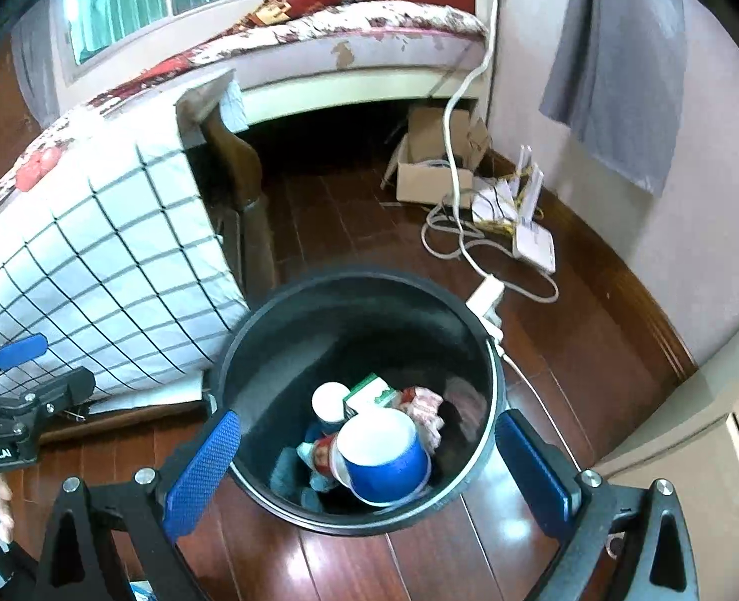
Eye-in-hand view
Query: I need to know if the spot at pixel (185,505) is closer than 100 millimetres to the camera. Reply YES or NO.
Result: YES
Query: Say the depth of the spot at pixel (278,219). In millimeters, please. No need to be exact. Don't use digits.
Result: seven hundred eighty-nine millimetres
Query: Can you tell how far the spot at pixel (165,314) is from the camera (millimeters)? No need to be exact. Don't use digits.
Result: two hundred fifty-three millimetres
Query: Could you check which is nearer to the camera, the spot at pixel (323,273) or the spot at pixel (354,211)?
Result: the spot at pixel (323,273)
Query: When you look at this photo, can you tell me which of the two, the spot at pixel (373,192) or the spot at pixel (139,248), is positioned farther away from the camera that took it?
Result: the spot at pixel (373,192)
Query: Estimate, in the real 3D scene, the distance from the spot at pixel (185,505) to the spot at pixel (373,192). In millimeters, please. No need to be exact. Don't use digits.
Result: eight hundred sixty-eight millimetres
